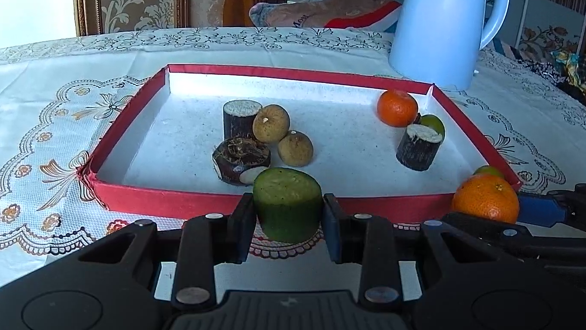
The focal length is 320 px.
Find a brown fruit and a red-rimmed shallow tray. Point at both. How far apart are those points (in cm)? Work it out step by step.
Brown fruit: at (270, 123), depth ≈ 24.3 cm
Red-rimmed shallow tray: at (151, 164), depth ≈ 24.3 cm
Difference across the image ≈ 10.3 cm
Depth difference = 24.3 - 24.3 = 0.0 cm
Distance = √(difference across the image² + depth difference²) = √(10.3² + 0.0²) = 10.3 cm
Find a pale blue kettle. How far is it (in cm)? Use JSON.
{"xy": [440, 36], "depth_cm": 43.3}
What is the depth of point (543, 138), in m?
0.346
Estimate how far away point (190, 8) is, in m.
1.117
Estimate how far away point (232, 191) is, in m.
0.226
